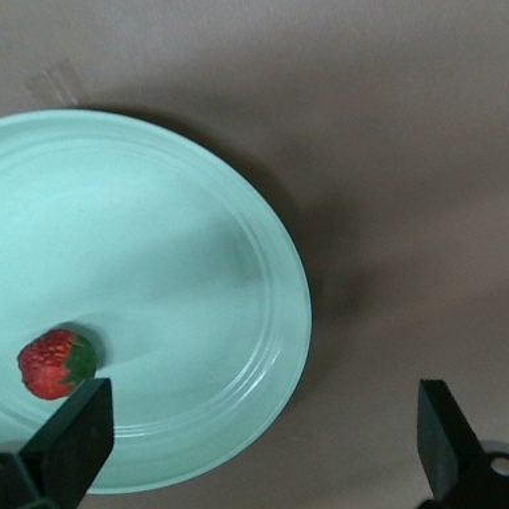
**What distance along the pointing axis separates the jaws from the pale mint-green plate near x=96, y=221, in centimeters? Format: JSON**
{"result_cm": 8.0}

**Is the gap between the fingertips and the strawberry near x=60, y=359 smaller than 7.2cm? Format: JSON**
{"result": false}

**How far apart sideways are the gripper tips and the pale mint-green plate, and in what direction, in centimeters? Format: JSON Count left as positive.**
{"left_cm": 8.5}

